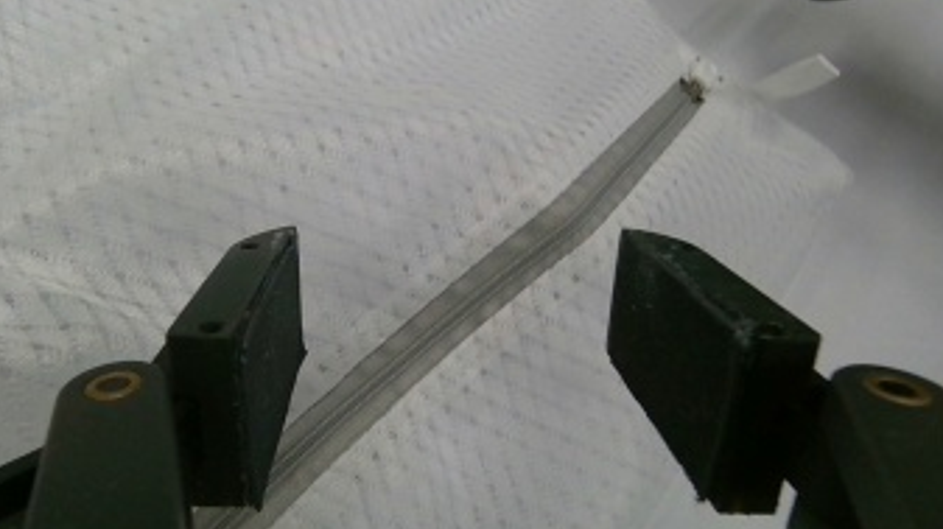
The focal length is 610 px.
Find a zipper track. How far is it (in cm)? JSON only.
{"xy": [320, 435], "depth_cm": 14.6}
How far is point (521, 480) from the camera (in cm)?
15.8
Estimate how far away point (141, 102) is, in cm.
16.3
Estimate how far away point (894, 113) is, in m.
0.29
